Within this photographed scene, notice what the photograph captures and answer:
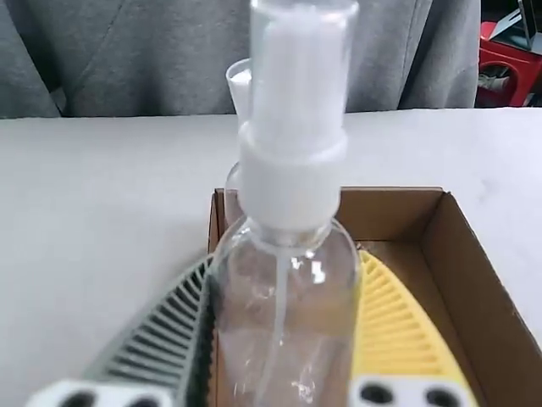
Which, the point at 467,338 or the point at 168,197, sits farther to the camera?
the point at 168,197

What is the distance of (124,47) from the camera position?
379mm

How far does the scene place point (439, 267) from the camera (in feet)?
0.905

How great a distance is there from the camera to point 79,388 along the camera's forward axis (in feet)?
0.248

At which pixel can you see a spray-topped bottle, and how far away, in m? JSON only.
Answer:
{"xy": [288, 221], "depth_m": 0.094}

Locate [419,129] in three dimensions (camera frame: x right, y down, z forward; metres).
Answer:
(0.176, -0.090, 0.460)

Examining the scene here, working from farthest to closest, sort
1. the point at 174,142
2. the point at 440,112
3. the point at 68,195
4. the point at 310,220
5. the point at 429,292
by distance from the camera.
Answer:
the point at 440,112 > the point at 174,142 > the point at 68,195 > the point at 429,292 > the point at 310,220

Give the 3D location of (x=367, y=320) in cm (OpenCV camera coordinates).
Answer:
(2.4, 3.0, 9.8)

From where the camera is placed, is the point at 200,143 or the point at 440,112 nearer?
the point at 200,143

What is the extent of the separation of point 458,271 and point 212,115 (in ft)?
1.031

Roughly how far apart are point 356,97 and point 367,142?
5.4 centimetres

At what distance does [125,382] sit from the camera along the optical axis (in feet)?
0.255

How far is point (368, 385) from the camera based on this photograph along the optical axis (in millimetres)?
77

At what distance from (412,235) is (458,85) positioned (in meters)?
0.257

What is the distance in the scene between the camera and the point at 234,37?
14.80 inches

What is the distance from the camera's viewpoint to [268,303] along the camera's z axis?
10.2 centimetres

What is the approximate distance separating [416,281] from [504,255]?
0.307 ft

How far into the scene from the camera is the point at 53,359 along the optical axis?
0.230 m
